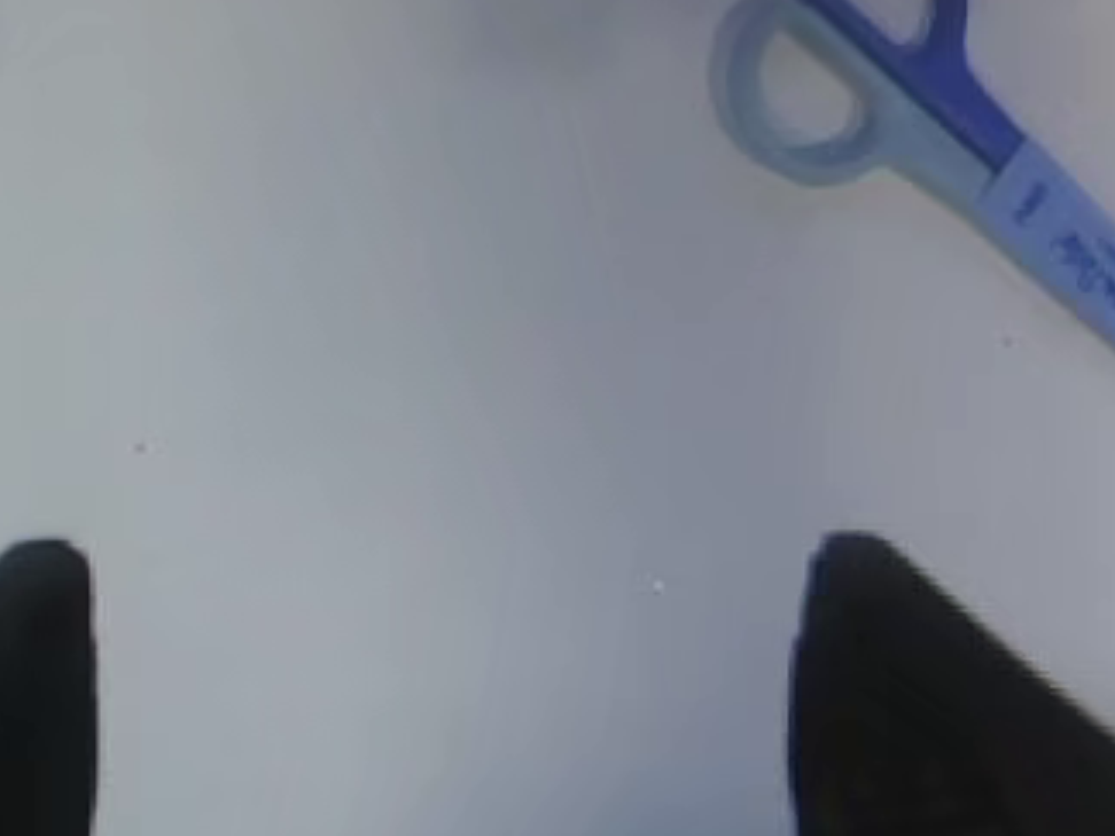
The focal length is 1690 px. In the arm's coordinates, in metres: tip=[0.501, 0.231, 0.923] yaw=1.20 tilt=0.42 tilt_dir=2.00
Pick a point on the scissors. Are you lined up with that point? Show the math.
Scissors: at (924, 125)
Spot straight below the gripper: (149, 339)
Offset right in the picture ≈ 0.136 m
Offset up in the picture ≈ 0.035 m
Picture right, in the arm's axes = (cos(yaw), sin(yaw)) = (cos(1.20), sin(1.20)) = (0.362, 0.932)
Picture up, in the arm's axes = (-sin(yaw), cos(yaw)) = (-0.932, 0.362)
Move = offset right × picture right + offset up × picture up = 0.136 × (0.362, 0.932) + 0.035 × (-0.932, 0.362) = (0.017, 0.139) m
Goal = tip + move = (0.501, 0.231) + (0.017, 0.139) = (0.518, 0.370) m
Distance to move = √(0.017² + 0.139²) = 0.140 m
Lined up (within 0.02 m)? 0.140 ≥ 0.02, so no
